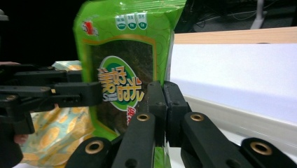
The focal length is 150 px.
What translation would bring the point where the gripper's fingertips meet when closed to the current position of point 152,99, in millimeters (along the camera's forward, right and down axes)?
(-34, -7, 0)

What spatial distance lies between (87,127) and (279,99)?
0.302 m

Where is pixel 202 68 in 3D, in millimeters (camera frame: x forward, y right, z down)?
(326, 118, -35)

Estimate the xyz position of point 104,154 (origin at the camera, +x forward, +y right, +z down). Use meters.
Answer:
(0.053, -0.015, 0.024)

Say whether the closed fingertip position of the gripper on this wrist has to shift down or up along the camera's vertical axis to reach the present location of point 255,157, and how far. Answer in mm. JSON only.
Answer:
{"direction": "down", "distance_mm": 16}

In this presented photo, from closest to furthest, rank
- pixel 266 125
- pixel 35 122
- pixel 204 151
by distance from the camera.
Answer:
pixel 204 151
pixel 266 125
pixel 35 122

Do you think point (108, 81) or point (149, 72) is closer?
point (149, 72)

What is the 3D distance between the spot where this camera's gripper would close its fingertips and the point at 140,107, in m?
0.018

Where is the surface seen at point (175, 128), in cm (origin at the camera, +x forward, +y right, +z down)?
(7.6, 1.4, 2.2)

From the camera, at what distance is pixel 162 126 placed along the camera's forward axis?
7.5cm

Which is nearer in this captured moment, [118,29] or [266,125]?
[118,29]

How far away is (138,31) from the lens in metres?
0.101

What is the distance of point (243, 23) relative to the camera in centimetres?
152.2

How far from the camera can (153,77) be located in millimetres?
106

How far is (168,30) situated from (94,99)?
95 millimetres

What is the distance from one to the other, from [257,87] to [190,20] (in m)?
1.739

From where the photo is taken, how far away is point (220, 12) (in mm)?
1678

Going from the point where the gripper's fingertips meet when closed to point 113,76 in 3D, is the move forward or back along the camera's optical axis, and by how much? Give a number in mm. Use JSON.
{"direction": "forward", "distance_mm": 20}

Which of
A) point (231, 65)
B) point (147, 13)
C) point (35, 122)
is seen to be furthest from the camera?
point (35, 122)

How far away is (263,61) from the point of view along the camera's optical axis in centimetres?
27.7

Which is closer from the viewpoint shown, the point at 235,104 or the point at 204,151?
the point at 204,151

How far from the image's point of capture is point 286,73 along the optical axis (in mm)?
243

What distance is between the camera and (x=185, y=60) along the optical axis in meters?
0.368

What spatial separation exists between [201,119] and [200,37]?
0.427m

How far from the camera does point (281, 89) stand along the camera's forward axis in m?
0.229

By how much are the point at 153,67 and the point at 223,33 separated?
39.6 centimetres

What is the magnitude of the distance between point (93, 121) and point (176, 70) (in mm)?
237
